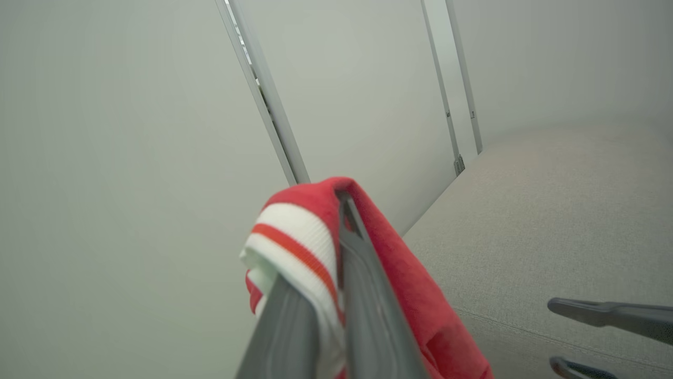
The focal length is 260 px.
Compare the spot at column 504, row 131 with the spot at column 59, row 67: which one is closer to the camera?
spot at column 59, row 67
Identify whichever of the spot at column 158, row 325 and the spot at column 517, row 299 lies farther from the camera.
spot at column 158, row 325
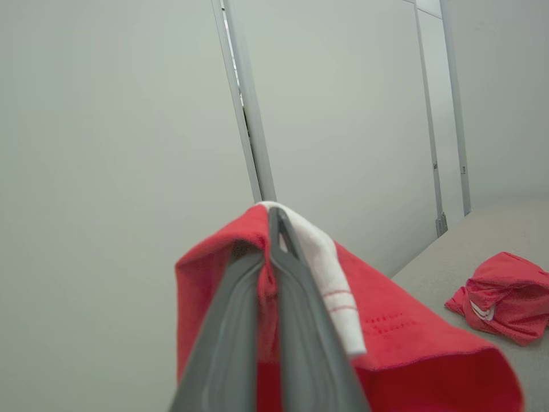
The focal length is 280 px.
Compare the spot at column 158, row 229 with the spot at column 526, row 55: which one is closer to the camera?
spot at column 158, row 229
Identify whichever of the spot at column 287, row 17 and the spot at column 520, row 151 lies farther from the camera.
spot at column 520, row 151
